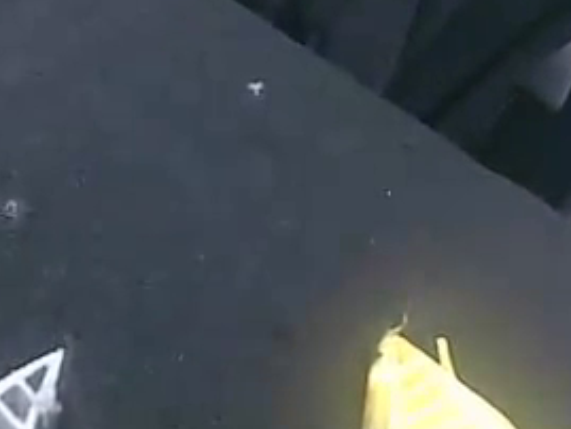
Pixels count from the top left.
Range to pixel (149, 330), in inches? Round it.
12 in
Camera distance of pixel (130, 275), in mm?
326 mm
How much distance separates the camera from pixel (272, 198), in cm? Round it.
39 cm
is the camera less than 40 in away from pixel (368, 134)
yes
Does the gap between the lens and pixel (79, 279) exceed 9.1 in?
yes
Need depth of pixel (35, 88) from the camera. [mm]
372 mm
